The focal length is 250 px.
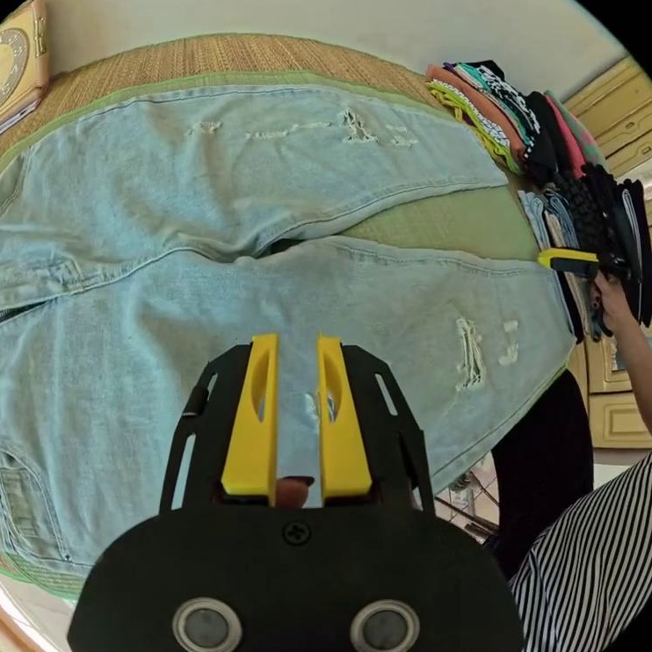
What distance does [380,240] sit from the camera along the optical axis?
0.263 metres

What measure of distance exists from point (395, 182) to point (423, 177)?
0.212ft

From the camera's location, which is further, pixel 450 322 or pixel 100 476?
pixel 450 322

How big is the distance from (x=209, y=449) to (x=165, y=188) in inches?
9.48

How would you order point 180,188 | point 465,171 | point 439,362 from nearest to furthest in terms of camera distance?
point 180,188 → point 439,362 → point 465,171

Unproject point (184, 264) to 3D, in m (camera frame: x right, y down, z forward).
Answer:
(-0.109, -0.049, 0.169)

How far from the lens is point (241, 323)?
183mm

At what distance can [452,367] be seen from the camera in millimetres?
252

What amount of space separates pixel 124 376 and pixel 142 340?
0.106 ft

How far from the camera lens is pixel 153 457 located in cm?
13.9

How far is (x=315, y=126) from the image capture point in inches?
10.54

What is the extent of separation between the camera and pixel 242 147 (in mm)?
225

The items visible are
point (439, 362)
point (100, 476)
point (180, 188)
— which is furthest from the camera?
point (439, 362)

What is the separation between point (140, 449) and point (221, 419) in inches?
5.40

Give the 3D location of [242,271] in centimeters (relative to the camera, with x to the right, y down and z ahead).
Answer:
(-6.5, -4.4, 18.7)

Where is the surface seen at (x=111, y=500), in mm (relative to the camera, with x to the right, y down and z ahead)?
(-168, 137, 115)

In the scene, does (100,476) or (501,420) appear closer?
(100,476)

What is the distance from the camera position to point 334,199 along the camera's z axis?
247 millimetres

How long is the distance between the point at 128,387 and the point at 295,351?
0.444ft

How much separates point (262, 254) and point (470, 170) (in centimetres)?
44.4

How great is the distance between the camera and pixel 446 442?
22.7 cm

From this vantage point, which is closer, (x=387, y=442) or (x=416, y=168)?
(x=387, y=442)

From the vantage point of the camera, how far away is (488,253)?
0.345 m
